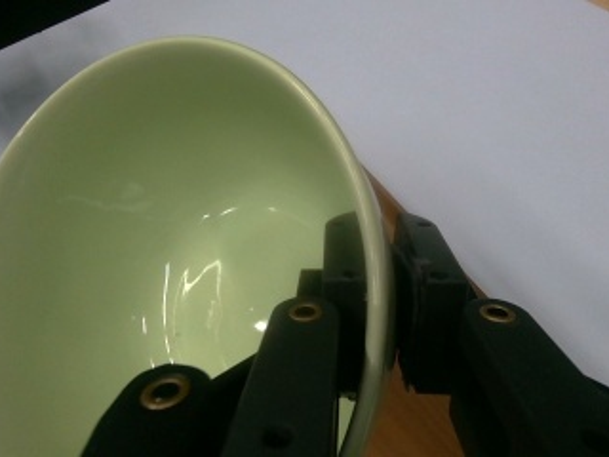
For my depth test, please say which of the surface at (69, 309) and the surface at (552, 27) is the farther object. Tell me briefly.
The surface at (552, 27), by depth.

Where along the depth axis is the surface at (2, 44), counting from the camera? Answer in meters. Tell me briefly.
0.434 m.

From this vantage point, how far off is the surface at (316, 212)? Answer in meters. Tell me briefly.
0.163 m or so.

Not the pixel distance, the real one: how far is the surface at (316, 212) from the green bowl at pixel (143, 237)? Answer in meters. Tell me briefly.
I get 0.075 m.

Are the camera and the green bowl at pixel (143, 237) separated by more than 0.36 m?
no

